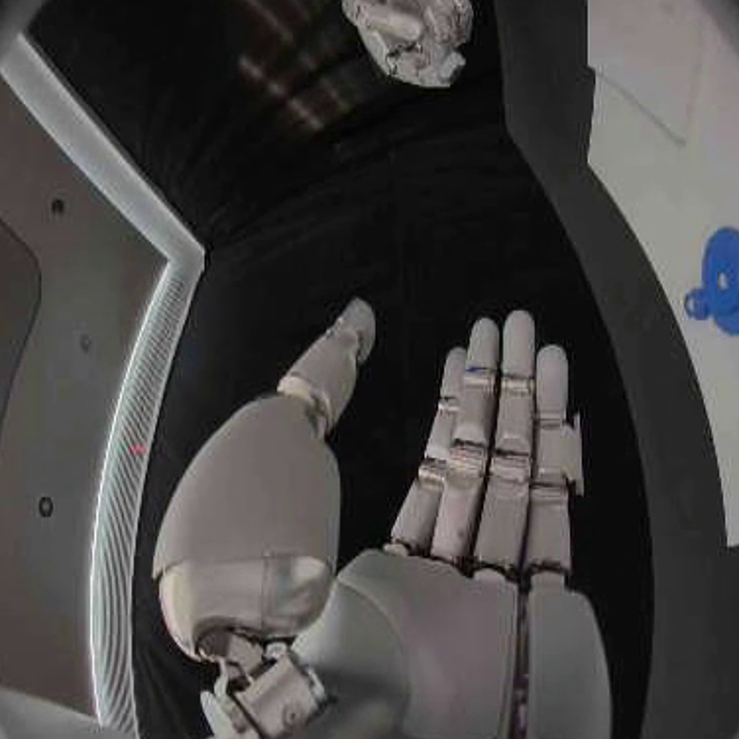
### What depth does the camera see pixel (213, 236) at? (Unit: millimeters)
1417 mm

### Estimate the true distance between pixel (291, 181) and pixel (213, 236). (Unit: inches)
24.0 in

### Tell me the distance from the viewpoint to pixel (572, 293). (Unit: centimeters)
58.0 cm

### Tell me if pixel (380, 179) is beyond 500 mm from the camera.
yep

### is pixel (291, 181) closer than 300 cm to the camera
yep

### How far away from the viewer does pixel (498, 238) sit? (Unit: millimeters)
718 mm

